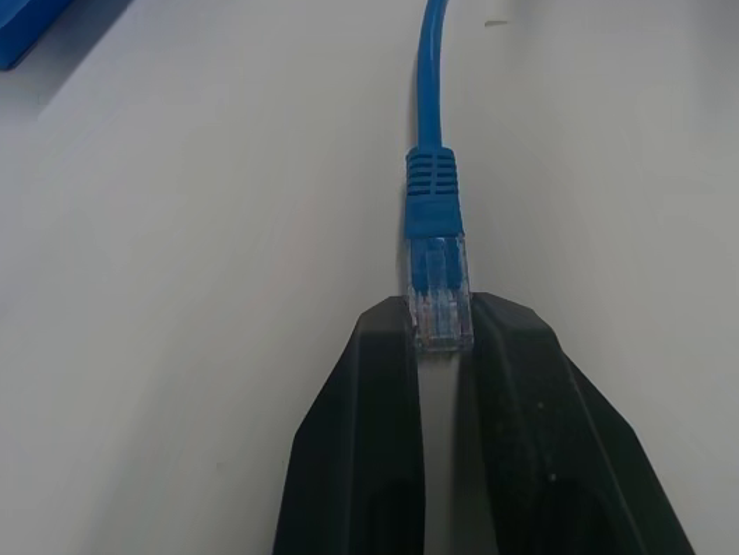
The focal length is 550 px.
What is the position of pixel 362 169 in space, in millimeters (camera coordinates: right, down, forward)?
(-1, -22, 114)

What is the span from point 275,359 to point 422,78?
7.0 centimetres

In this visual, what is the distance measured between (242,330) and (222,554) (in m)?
0.04

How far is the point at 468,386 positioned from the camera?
0.09 meters

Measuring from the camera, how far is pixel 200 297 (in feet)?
0.34

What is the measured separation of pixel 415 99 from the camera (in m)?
0.12

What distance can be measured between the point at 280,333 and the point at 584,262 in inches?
2.21

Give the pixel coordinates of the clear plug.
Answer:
[437,292]

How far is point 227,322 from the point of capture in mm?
102

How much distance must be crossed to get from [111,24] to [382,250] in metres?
0.10

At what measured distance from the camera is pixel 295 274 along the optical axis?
0.344 feet

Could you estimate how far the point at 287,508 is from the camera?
0.06 meters

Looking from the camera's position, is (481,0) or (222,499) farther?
(481,0)

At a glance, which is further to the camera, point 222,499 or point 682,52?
point 682,52

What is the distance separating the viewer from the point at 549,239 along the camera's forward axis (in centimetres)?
10.1

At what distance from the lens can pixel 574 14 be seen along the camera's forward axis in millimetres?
132

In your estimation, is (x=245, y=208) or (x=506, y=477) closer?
(x=506, y=477)

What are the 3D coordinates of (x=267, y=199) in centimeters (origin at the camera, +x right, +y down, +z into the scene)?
(-2.1, -1.6, 11.4)
